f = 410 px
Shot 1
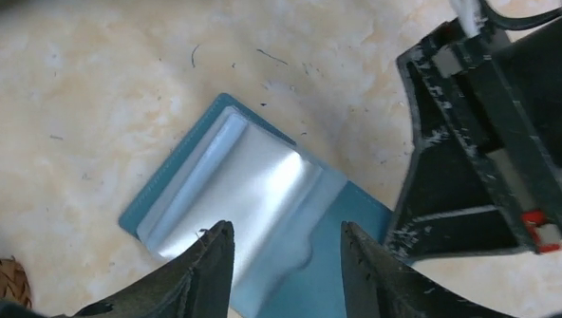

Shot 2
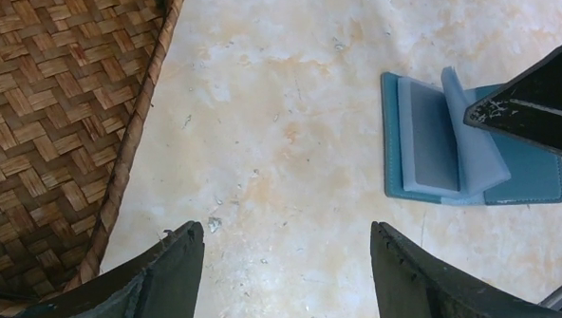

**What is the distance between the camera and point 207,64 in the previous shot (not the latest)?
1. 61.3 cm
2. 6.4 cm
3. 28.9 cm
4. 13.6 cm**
3

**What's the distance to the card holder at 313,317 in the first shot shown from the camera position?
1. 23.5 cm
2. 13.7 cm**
1

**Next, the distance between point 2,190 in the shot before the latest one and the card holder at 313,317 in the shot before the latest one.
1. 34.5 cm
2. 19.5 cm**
2

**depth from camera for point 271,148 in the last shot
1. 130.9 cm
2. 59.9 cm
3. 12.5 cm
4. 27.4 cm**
4

